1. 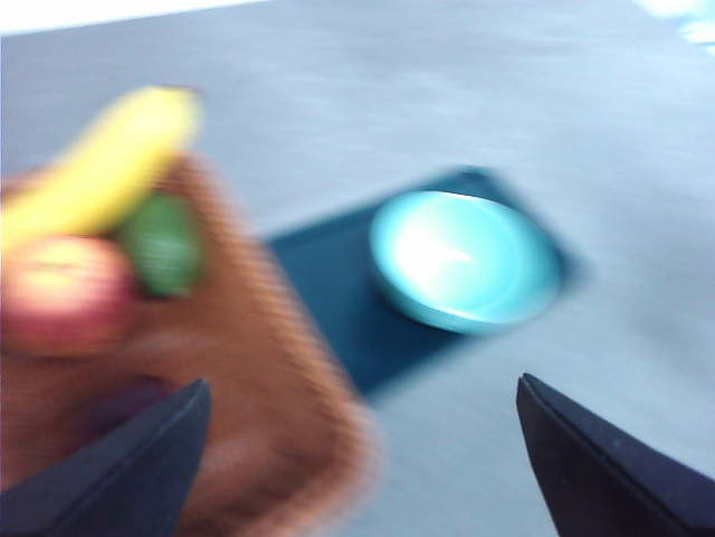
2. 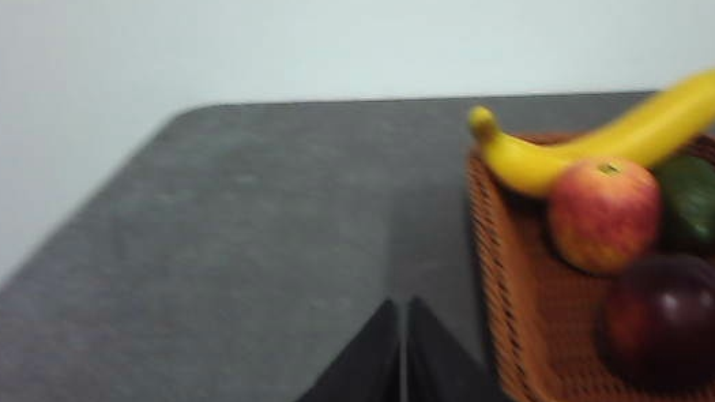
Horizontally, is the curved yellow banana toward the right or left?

right

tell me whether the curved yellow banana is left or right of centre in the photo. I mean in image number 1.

left

